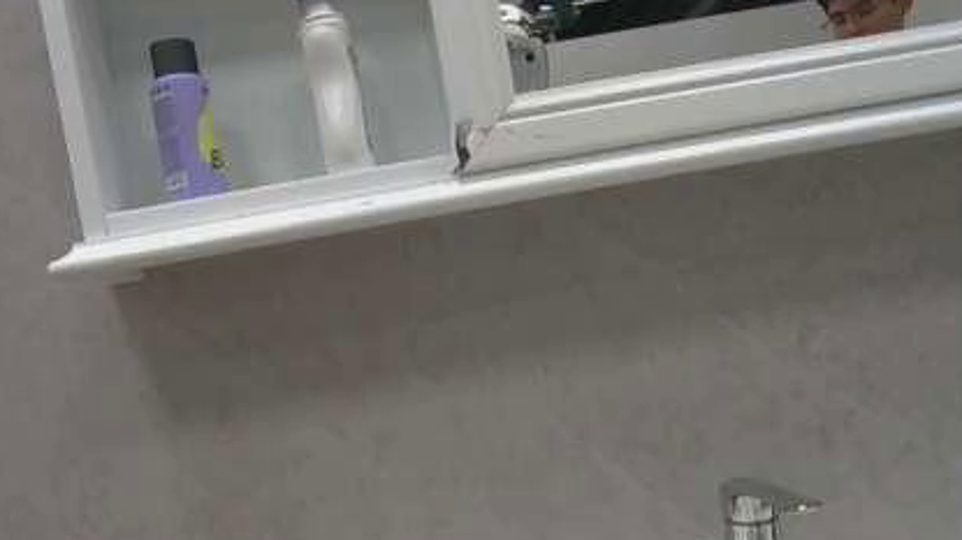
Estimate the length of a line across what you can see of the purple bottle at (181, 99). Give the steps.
Physical span ~ 11.5 cm
Edges: (172, 40), (198, 196)
Span in the image = sqrt((198 - 172)**2 + (196 - 40)**2) = 158 px
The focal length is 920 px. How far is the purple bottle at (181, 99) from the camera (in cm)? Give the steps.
Distance = focal length * physical span / span in the image = 920 * 11.5 / 158 = 67.0 cm
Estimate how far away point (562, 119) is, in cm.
64.4
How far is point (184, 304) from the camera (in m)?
0.755
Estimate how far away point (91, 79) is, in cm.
68.3
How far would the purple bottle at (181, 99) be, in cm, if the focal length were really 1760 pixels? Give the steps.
Distance = focal length * physical span / span in the image = 1760 * 11.5 / 158 = 128.1 cm
